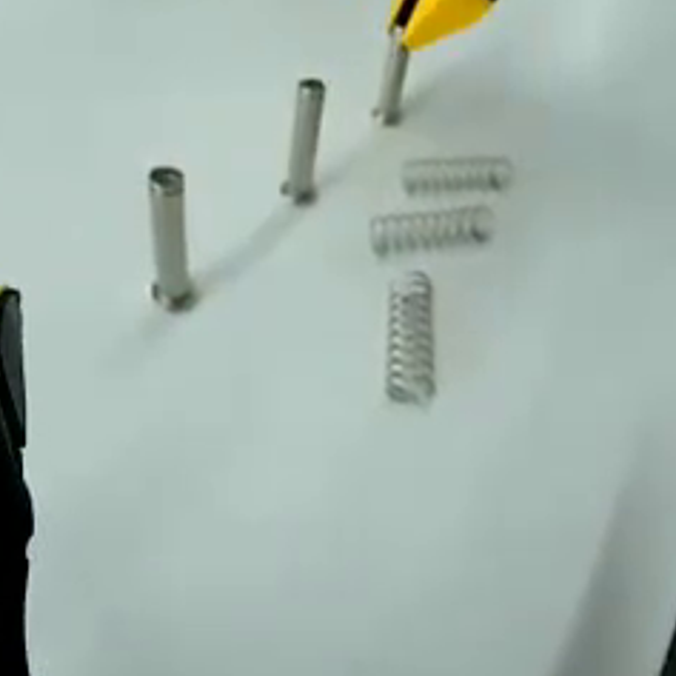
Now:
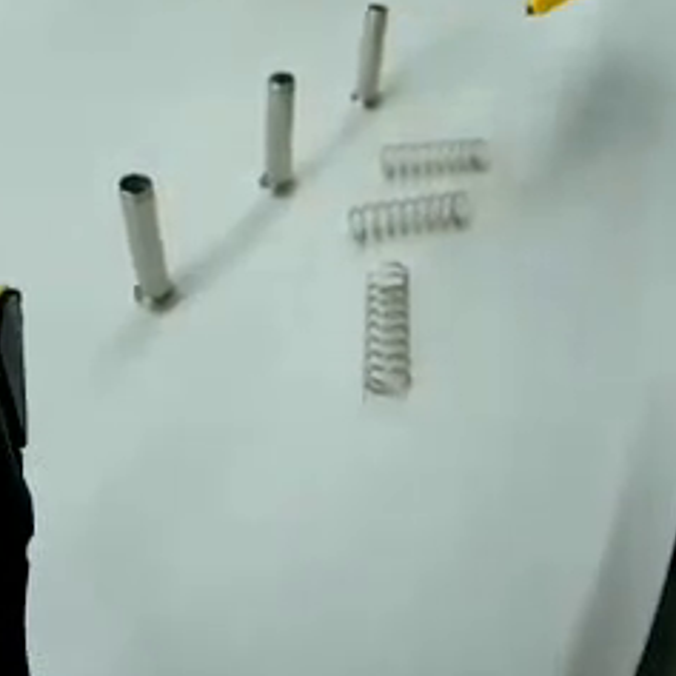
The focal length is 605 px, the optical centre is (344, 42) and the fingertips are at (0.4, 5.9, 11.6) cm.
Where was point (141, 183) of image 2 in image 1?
[171, 176]
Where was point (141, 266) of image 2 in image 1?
[162, 263]
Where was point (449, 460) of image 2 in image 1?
[468, 468]
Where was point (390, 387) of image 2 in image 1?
[412, 394]
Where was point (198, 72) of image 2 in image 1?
[217, 80]
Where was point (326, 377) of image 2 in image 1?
[345, 382]
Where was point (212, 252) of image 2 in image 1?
[231, 255]
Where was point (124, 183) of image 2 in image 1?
[153, 176]
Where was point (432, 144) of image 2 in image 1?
[453, 160]
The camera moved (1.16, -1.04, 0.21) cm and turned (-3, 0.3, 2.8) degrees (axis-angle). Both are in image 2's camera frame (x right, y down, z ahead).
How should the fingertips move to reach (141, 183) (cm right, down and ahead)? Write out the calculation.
Same point in image 1: (171, 176)
Lens distortion: too large to triangulate
Depth by eye ≈ 18.2 cm
Right of the camera ≈ -6.5 cm
Down from the camera ≈ 4.5 cm
From the fingertips = (right, down, depth) - fingertips = (-6.5, 4.5, 18.2) - (0.4, 5.9, 11.6) = (-6.9, -1.4, 6.6) cm
Would the fingertips close on that exact spot? no
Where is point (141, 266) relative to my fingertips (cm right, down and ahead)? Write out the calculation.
Same point in image 1: (162, 263)
Lens distortion: too large to triangulate
Depth by eye ≈ 19.3 cm
Right of the camera ≈ -7.1 cm
Down from the camera ≈ 7.9 cm
From the fingertips = (right, down, depth) - fingertips = (-7.1, 7.9, 19.3) - (0.4, 5.9, 11.6) = (-7.5, 2.0, 7.7) cm
Would the fingertips close on that exact spot? no
